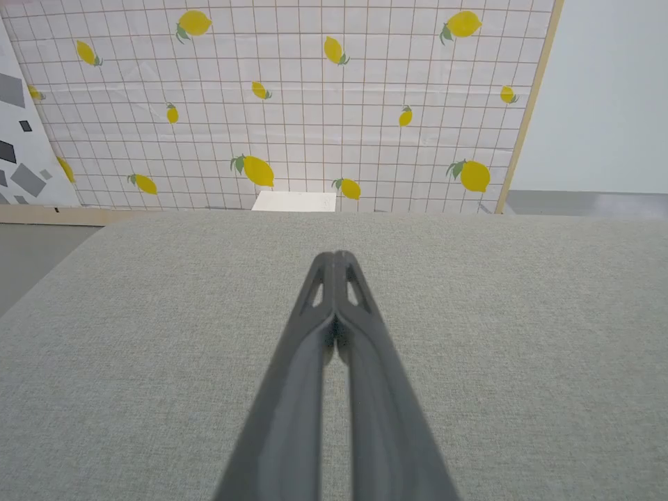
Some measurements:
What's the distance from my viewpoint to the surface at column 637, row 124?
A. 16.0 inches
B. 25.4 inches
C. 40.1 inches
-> C
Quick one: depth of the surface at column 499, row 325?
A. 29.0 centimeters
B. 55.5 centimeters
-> A
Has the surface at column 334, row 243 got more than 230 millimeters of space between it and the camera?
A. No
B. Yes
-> B
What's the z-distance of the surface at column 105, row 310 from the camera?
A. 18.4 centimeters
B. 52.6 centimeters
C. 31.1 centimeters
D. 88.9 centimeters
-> C
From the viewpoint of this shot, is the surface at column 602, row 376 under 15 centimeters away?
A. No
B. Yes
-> A
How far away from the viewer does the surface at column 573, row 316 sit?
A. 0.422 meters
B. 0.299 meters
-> B
